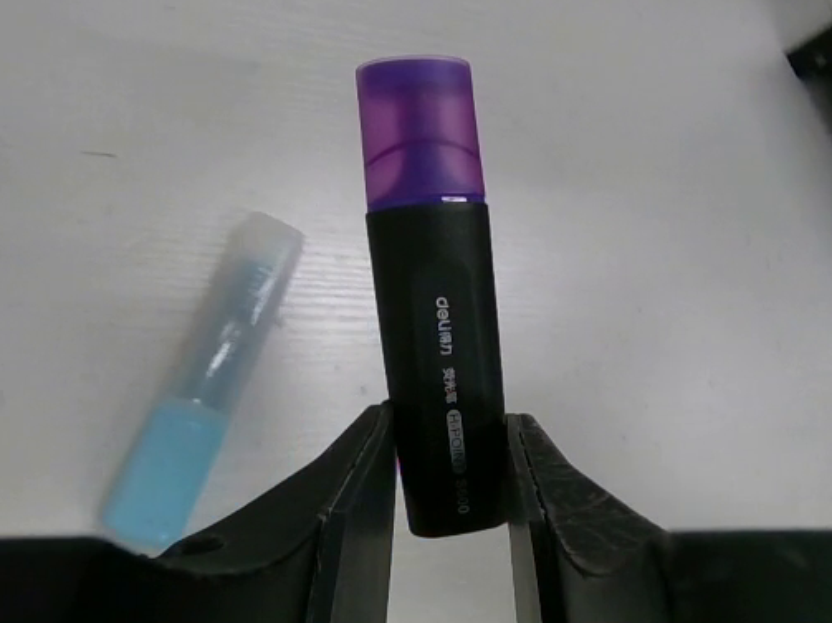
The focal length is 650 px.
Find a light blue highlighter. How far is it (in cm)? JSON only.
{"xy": [159, 485], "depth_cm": 19.9}
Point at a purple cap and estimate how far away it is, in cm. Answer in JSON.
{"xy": [416, 99], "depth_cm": 13.9}
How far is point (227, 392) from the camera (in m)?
0.219
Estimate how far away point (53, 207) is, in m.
0.211
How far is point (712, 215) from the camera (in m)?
0.352
